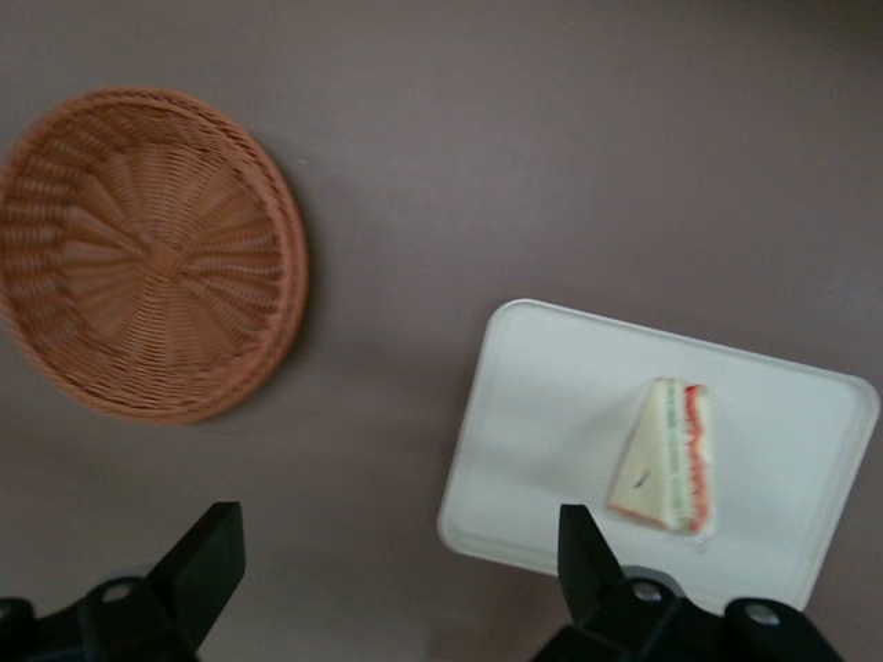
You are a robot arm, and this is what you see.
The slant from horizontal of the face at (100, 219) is 1°.
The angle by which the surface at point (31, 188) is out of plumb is 32°.
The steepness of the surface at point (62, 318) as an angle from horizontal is 52°.
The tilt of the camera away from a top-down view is 8°.
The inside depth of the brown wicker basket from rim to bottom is 49 millimetres.
